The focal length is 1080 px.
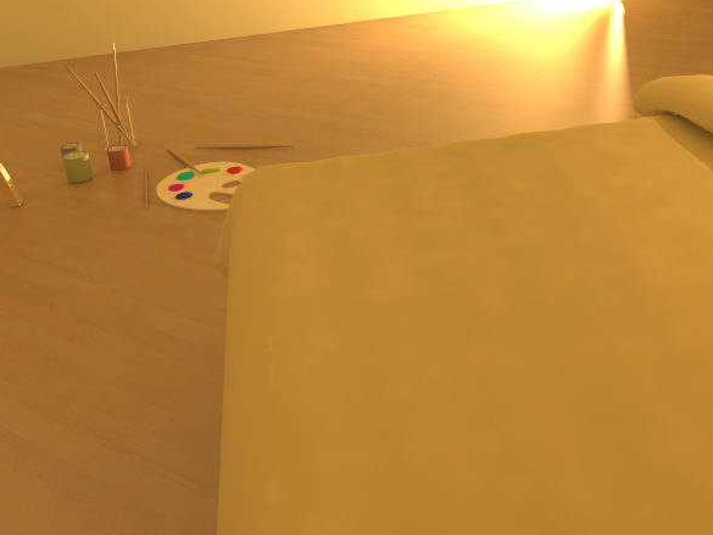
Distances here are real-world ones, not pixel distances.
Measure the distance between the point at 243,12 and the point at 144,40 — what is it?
433mm

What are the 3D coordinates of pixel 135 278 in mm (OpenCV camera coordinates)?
(-501, 25, 2445)

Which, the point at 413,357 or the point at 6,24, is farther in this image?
the point at 6,24

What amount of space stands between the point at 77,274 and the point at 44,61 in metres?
2.26

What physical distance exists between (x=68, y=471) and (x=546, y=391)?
0.98 m

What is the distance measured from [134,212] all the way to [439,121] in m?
0.97

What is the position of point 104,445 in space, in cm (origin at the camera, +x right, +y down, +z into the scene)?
(-43, 30, 186)

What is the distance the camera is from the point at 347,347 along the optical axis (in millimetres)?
1226

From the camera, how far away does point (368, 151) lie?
9.99ft

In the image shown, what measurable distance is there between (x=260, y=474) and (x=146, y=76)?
10.7 ft

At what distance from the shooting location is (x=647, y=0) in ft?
14.1

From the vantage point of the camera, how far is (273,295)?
53.4 inches

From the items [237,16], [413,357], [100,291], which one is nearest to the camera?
[413,357]

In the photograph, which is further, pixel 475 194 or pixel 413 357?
pixel 475 194

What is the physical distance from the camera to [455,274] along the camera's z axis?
136 cm

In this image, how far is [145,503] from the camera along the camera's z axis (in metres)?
1.70

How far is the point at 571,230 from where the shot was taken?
144cm

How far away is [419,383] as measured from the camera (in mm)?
1143

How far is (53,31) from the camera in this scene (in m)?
4.41

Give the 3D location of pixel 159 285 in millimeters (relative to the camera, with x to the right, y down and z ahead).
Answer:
(-440, 41, 2399)

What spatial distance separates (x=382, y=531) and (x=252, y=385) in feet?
0.97

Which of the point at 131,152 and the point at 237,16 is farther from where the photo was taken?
the point at 237,16

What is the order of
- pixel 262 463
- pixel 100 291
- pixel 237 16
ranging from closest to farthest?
pixel 262 463 → pixel 100 291 → pixel 237 16
